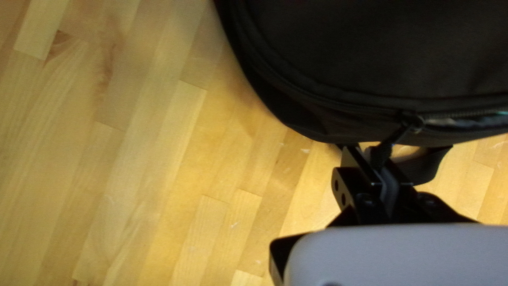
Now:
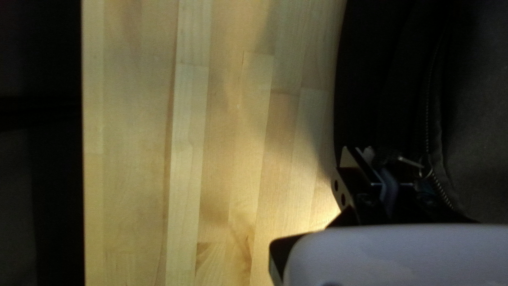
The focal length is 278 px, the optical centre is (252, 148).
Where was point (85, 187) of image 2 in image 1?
out of view
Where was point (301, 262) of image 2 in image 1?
on the gripper
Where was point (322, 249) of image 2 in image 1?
on the gripper
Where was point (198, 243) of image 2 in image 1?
[59, 29]
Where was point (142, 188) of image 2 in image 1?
out of view
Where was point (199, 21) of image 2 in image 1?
out of view
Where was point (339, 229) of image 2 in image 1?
on the gripper
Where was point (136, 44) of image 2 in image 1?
out of view
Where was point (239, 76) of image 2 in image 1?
out of view
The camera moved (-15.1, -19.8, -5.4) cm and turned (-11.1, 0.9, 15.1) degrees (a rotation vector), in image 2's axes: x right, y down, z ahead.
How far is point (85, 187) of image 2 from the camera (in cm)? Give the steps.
Match in image 1: out of view, so can't triangulate
Depth by eye ≈ 25.3 cm
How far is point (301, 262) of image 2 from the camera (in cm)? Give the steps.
Match in image 1: it moves with the camera, so can't triangulate
Depth by eye ≈ 7.3 cm
